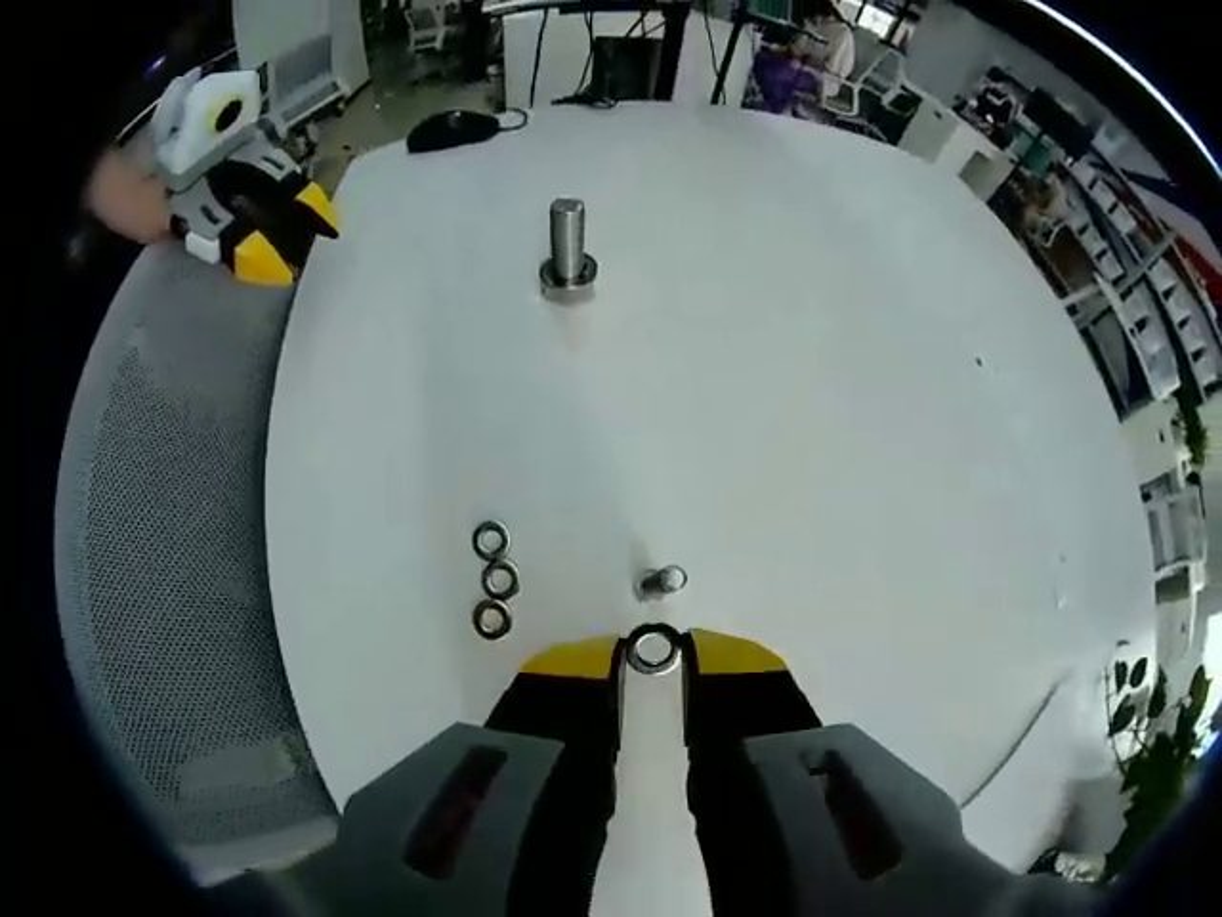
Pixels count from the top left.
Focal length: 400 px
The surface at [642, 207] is 0.0 in above the table.
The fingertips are 2.4 in off the table.
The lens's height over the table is 7.8 in.
